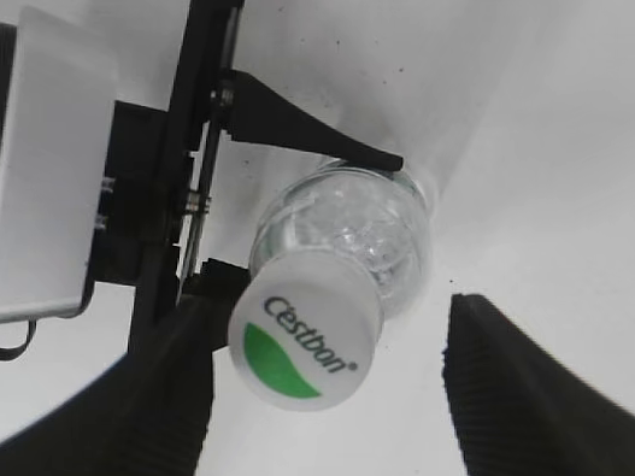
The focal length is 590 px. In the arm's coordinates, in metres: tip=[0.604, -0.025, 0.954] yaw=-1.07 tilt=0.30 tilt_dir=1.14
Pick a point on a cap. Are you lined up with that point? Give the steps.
Cap: at (304, 329)
Spot straight below the gripper: (330, 340)
Offset right in the picture ≈ -0.005 m
Offset up in the picture ≈ 0.003 m
Picture right, in the arm's axes = (cos(yaw), sin(yaw)) = (cos(-1.07), sin(-1.07)) = (0.480, -0.877)
Picture up, in the arm's axes = (-sin(yaw), cos(yaw)) = (0.877, 0.480)
Move = offset right × picture right + offset up × picture up = -0.005 × (0.480, -0.877) + 0.003 × (0.877, 0.480) = (0.000, 0.006) m
Target = tip + move = (0.604, -0.025) + (0.000, 0.006) = (0.604, -0.019) m
Distance to move = √(0.000² + 0.006²) = 0.006 m
Lined up (within 0.02 m)? 0.006 < 0.02, so yes
